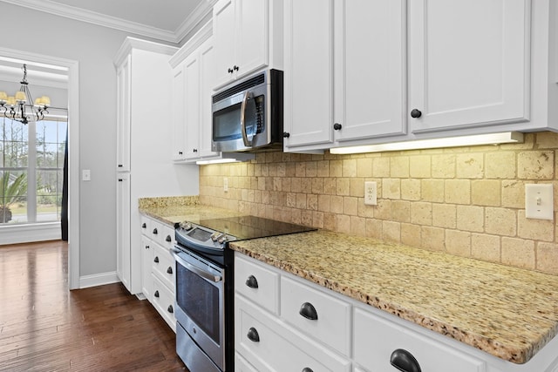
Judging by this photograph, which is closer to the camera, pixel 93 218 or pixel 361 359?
pixel 361 359

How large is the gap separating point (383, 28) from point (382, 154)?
0.60 metres

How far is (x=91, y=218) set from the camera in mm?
3572

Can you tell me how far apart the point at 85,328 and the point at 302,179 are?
209 centimetres

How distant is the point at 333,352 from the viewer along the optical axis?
1.07m

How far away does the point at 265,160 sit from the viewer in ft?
8.18

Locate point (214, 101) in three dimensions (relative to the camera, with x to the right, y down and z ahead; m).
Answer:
(-0.45, -0.59, 2.34)

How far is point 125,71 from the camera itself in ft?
11.0

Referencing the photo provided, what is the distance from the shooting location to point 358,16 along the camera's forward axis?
1333mm

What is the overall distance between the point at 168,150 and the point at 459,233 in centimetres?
282

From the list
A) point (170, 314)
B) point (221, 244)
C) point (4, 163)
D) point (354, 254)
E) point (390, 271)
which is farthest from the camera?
point (4, 163)

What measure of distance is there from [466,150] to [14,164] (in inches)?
272

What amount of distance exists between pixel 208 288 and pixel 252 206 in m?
0.99

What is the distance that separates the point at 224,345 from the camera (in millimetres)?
1636

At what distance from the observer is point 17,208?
582cm

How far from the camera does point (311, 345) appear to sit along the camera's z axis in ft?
3.77

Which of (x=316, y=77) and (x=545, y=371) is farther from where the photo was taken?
(x=316, y=77)

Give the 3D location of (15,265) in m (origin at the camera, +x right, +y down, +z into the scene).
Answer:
(-3.48, 1.05, 4.40)

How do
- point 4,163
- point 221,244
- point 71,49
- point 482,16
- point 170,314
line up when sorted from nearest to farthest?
1. point 482,16
2. point 221,244
3. point 170,314
4. point 71,49
5. point 4,163

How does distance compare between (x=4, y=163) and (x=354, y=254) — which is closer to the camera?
(x=354, y=254)

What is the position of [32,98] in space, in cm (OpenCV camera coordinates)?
(-421, -149, 570)

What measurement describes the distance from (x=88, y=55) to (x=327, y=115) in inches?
126

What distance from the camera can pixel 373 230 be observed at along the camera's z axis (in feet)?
5.51
